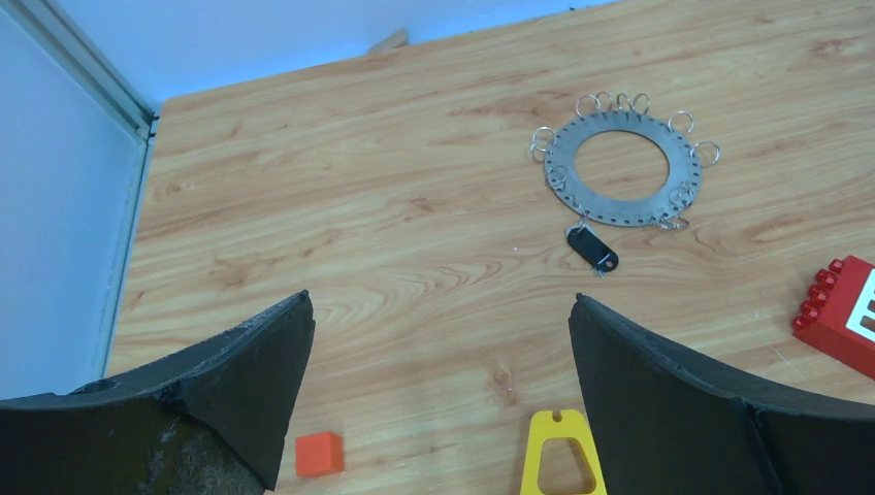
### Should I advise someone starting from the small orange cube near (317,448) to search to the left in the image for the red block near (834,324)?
No

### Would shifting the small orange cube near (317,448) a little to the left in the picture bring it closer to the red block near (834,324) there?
No

